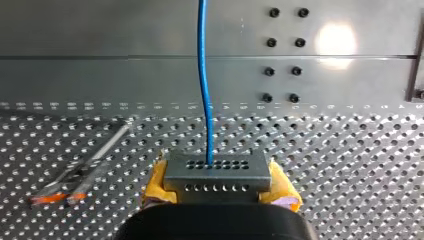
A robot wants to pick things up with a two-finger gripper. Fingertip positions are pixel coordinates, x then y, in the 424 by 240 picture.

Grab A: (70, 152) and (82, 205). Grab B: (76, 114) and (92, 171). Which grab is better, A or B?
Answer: A

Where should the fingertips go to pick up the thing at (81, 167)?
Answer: [[48, 160], [95, 199]]

